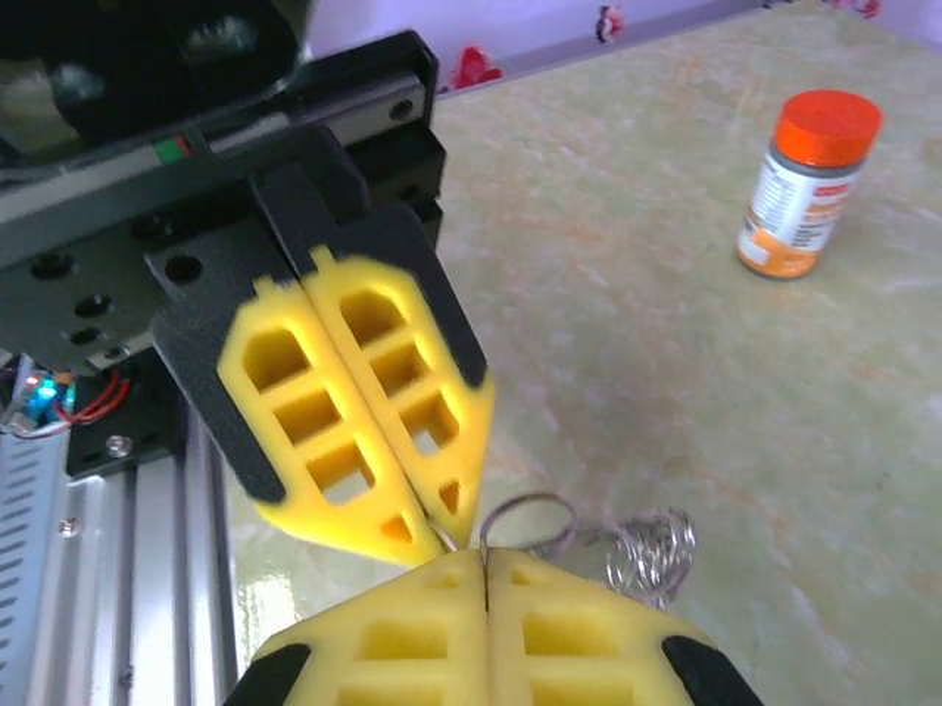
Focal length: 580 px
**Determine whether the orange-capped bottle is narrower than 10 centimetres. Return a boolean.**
True

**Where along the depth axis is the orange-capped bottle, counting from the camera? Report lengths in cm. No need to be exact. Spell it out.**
Thirty-three centimetres

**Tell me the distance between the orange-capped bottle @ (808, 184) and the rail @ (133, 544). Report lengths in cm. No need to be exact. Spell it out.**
Forty-four centimetres

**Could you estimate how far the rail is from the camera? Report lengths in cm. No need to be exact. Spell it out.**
Thirty-two centimetres

